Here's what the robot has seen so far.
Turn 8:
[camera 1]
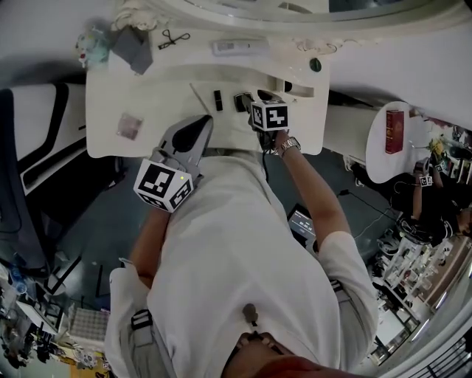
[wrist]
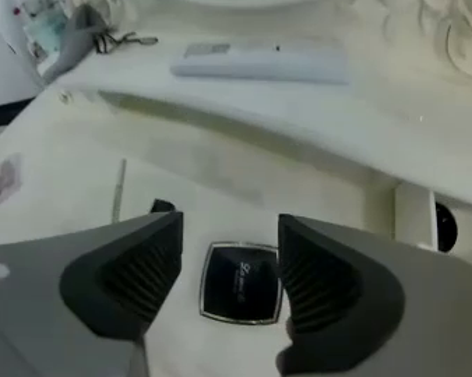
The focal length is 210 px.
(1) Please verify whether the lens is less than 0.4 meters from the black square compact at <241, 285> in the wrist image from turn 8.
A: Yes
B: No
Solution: A
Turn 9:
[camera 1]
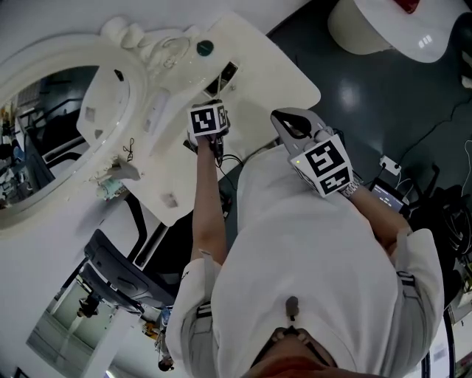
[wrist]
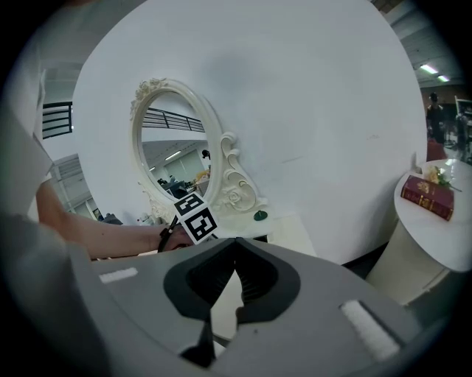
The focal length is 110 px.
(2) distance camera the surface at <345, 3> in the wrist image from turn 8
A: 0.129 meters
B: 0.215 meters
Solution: A
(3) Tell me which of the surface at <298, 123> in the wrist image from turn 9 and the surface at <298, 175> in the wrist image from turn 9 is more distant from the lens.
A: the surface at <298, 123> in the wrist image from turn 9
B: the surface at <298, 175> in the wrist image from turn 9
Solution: B
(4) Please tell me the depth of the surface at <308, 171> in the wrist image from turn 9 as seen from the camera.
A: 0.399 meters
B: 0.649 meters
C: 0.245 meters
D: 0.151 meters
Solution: A
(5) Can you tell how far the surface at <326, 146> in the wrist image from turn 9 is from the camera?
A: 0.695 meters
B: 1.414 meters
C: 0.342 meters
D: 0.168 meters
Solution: C
